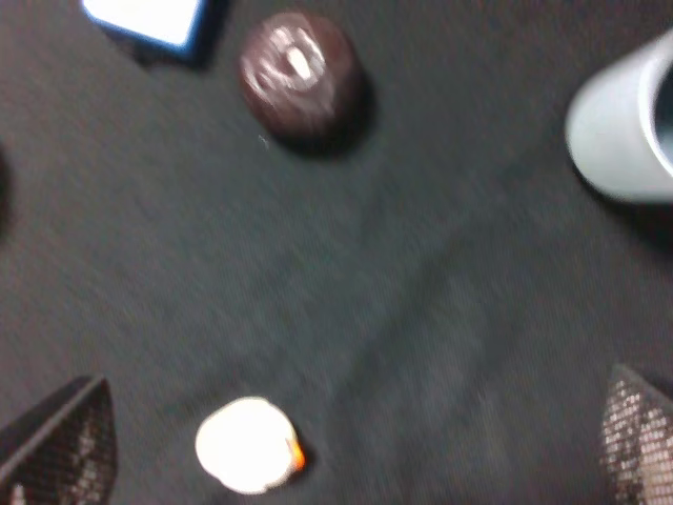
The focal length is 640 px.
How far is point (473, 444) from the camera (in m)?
0.352
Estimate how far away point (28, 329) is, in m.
0.351
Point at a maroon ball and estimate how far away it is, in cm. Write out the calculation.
Pixel: (302, 76)
Edges: (241, 76), (363, 76)
Size in the image = 363 - 241 = 122 px
True size: about 5.7 cm
Depth = focal length * true size / size in the image = 640 * 5.7 / 122 = 29.9 cm
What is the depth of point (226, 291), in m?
0.348
